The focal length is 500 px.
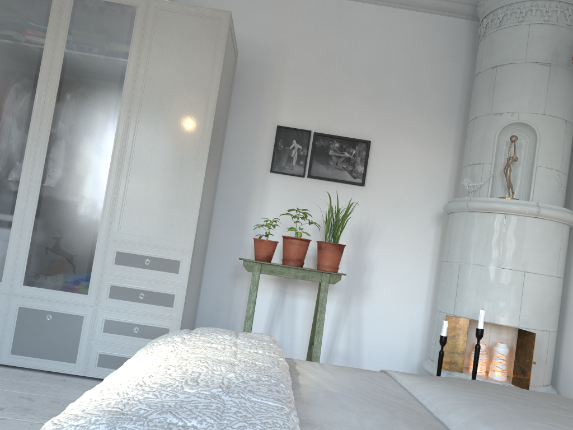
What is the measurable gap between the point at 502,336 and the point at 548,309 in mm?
318

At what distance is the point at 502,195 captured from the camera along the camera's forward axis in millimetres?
3018

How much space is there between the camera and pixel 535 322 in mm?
2795

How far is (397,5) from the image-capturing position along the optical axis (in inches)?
143

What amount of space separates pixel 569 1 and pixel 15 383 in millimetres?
3735

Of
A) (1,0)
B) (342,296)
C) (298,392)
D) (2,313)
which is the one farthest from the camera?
(1,0)

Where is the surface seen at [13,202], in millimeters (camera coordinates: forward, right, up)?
(5695, -3131, 249)

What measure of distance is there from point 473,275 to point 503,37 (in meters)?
1.48

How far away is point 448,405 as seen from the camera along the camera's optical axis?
43.5 inches

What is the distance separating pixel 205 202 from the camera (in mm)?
3035

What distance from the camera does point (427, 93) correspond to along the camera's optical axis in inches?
143

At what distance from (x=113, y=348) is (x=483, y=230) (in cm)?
221

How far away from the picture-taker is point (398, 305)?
3552mm

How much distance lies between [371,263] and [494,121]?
124 cm

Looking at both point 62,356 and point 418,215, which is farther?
point 418,215

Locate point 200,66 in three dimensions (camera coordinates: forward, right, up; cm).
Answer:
(284, -49, 90)

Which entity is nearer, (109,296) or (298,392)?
(298,392)

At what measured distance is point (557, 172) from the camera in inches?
115

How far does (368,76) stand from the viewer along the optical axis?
11.9 feet

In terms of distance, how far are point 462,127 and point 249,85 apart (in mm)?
1584

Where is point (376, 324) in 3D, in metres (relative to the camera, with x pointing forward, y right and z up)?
(3.54, 0.64, -0.72)

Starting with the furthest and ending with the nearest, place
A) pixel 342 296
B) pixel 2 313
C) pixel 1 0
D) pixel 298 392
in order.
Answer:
pixel 1 0
pixel 342 296
pixel 2 313
pixel 298 392

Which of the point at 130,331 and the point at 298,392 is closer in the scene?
the point at 298,392
